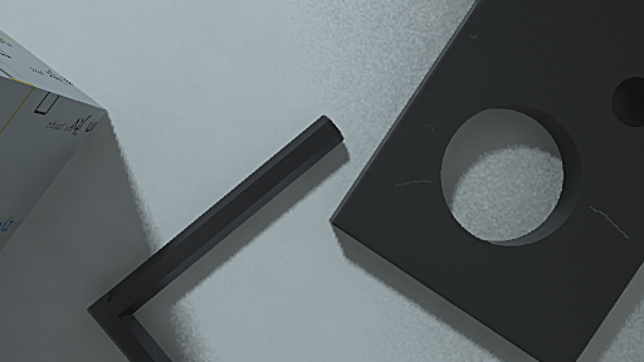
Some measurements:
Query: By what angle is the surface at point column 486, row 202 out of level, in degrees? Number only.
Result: 0
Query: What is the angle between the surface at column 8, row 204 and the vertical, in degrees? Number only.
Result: 0
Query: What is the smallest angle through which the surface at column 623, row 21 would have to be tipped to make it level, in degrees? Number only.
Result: 0
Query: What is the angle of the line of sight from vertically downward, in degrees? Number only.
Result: 3
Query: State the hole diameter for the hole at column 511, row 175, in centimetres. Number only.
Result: 2.8
